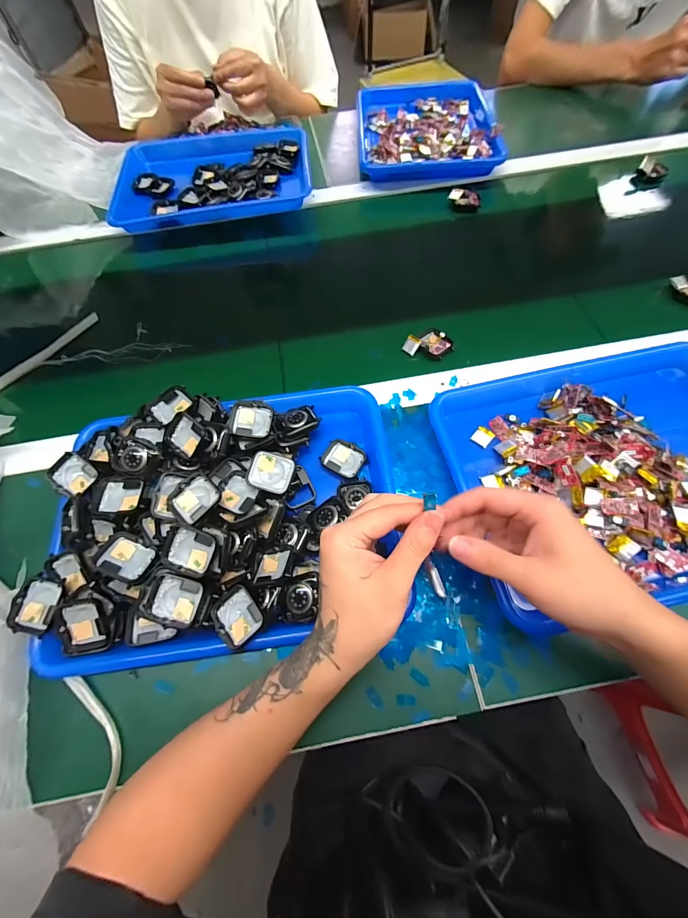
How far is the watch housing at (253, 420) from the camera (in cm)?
35.6
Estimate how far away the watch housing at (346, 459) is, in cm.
37.9
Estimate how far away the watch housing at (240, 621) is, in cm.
29.4
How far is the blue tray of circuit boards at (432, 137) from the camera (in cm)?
66.5
